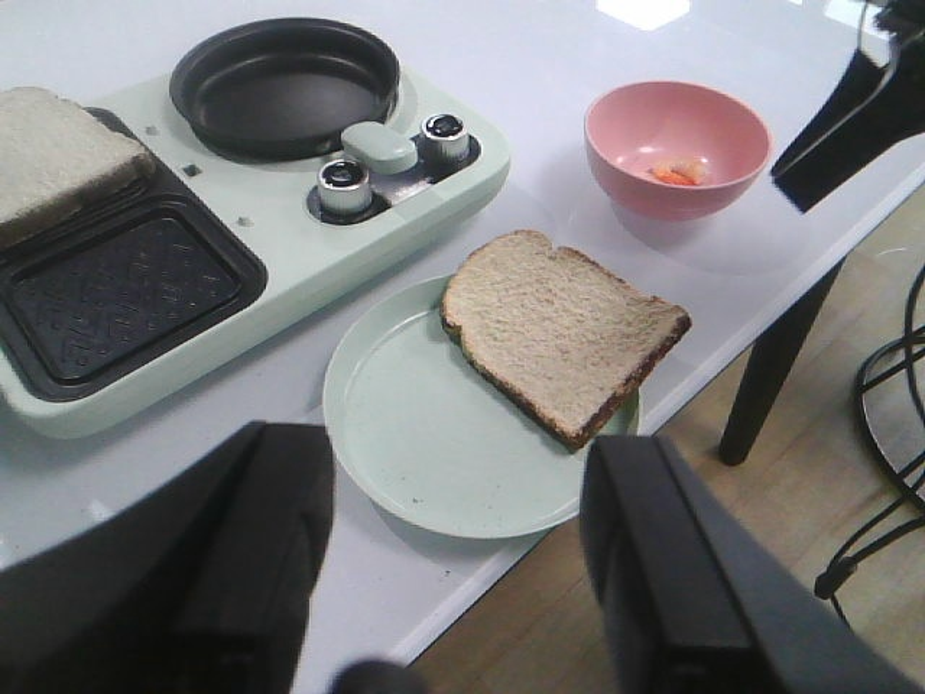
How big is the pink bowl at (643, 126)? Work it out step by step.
Physical size ≈ 12.8 cm
Opposite edges: (587, 151), (769, 151)
Size in pixels = 769 - 587 = 182 px
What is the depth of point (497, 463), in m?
0.405
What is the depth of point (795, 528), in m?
1.222
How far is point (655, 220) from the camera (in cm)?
54.9
